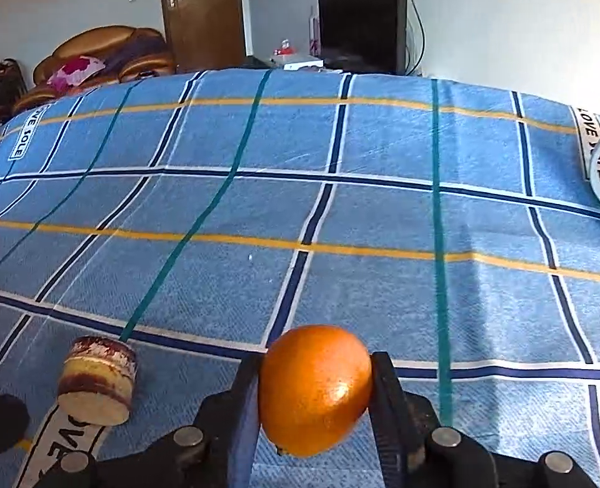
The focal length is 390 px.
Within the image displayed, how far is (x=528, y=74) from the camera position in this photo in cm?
96.1

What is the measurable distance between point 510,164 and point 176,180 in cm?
26.7

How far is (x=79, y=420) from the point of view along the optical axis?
0.141m

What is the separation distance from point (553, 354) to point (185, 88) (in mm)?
370

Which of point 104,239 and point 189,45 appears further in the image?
point 189,45

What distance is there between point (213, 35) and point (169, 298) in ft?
14.363

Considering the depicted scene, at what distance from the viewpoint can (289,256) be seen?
0.221 metres

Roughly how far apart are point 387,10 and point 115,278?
149.9cm

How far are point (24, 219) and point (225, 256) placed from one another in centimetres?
21.5

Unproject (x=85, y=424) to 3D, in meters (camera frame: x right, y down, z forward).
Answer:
(-0.098, 0.079, 0.139)

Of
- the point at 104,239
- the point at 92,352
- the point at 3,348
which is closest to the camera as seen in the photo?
the point at 92,352

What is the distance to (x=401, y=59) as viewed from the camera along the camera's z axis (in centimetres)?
135.3

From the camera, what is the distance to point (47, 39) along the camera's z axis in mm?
2922

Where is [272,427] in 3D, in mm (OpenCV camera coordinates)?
(-8, 50, 97)

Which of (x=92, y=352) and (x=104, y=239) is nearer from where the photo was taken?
(x=92, y=352)

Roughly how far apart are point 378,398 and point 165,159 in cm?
28.1

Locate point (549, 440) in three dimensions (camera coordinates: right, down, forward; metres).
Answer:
(0.101, 0.078, 0.117)

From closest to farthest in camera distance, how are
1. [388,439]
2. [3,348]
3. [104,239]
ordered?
[388,439] < [3,348] < [104,239]

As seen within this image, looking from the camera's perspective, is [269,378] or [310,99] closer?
[269,378]

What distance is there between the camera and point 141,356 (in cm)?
16.9

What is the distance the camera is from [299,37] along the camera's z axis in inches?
104.18

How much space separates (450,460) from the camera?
0.066 meters

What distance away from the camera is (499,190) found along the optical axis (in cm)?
26.0
